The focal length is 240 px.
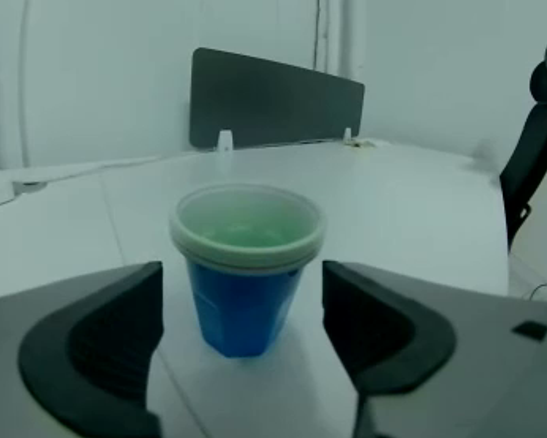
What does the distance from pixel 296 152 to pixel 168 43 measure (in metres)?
0.459

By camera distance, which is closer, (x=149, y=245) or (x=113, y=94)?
(x=149, y=245)

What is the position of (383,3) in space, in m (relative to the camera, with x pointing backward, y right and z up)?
(-0.786, 0.563, 0.965)

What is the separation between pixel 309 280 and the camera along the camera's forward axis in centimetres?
20.4

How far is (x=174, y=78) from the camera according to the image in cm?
51.2

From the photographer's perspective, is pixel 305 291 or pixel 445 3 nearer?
pixel 305 291

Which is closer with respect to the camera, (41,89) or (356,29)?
(41,89)

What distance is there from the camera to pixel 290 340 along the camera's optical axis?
151 mm

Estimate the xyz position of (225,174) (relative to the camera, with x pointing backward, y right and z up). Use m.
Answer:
(-0.428, -0.088, 0.079)

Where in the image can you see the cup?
(245,283)

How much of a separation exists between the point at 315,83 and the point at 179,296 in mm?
753

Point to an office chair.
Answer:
(543, 141)

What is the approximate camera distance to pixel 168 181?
1.219 ft

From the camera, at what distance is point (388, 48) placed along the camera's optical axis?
2.865ft

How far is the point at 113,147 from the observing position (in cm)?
48.7

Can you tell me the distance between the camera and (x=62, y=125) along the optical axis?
385mm

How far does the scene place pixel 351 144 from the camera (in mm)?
850

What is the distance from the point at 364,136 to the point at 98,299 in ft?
4.079

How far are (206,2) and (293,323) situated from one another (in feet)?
2.445
